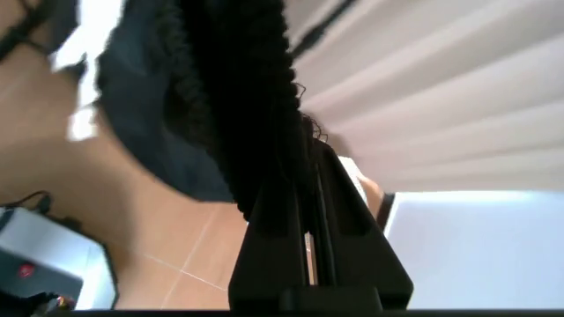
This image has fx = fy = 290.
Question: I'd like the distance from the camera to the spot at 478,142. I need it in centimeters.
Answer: 95.2 cm.

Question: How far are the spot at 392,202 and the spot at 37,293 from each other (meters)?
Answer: 1.504 m.

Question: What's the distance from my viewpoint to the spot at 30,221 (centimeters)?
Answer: 74.4 cm.

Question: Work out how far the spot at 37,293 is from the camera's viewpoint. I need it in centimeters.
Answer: 72.8 cm.

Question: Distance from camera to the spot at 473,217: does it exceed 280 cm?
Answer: Nope.

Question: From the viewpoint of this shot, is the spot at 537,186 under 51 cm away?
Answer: Nope.

